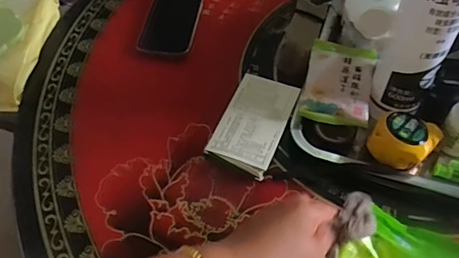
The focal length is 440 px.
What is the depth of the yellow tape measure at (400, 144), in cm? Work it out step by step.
Endpoints: (372, 129), (431, 152)
Real size ≈ 6.6 cm
Size in pixels = sqrt((431 - 372)^2 + (152 - 129)^2) = 63 px
Depth = focal length * real size / size in pixels = 440 * 6.6 / 63 = 46.1 cm
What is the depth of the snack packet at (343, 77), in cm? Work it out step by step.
Endpoints: (346, 46), (330, 124)
Real size ≈ 9.1 cm
Size in pixels = sqrt((346 - 330)^2 + (124 - 46)^2) = 80 px
Depth = focal length * real size / size in pixels = 440 * 9.1 / 80 = 50.0 cm
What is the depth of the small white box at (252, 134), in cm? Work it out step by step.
Endpoints: (276, 81), (234, 165)
Real size ≈ 10.6 cm
Size in pixels = sqrt((276 - 234)^2 + (165 - 81)^2) = 94 px
Depth = focal length * real size / size in pixels = 440 * 10.6 / 94 = 49.6 cm
